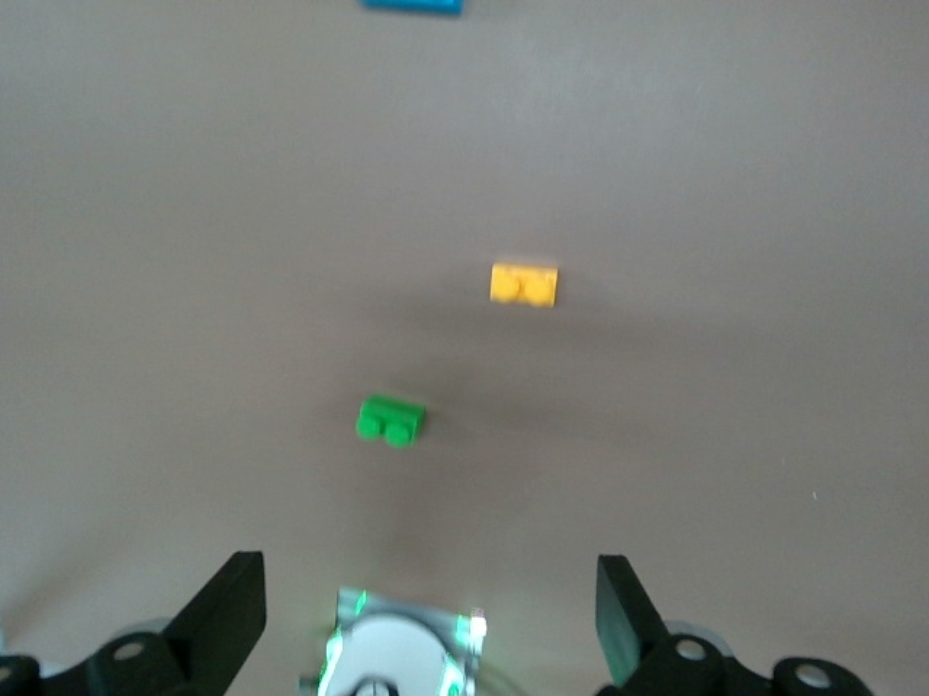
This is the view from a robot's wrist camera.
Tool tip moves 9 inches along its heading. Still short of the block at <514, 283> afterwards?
yes
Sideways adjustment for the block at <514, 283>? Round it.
2 inches right
